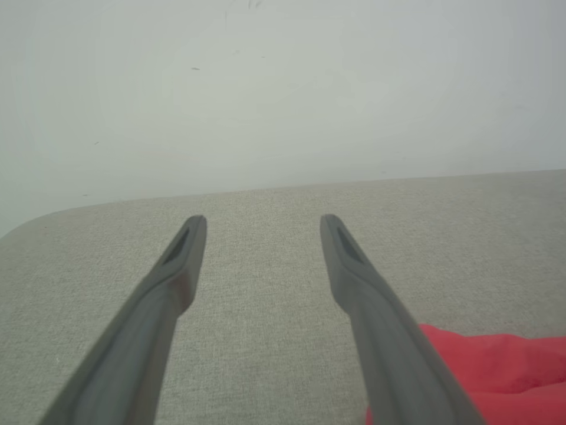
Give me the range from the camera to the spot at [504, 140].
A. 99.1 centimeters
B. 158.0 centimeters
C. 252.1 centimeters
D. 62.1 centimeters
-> D.
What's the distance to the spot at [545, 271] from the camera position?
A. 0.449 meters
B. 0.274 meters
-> B.
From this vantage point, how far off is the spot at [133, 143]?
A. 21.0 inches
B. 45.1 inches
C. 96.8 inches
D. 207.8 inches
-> A.
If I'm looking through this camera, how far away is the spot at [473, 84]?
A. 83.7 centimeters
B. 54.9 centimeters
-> B.
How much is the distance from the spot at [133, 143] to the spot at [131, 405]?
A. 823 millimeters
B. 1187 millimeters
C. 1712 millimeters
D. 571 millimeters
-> D.
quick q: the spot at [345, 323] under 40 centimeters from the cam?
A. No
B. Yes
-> B.
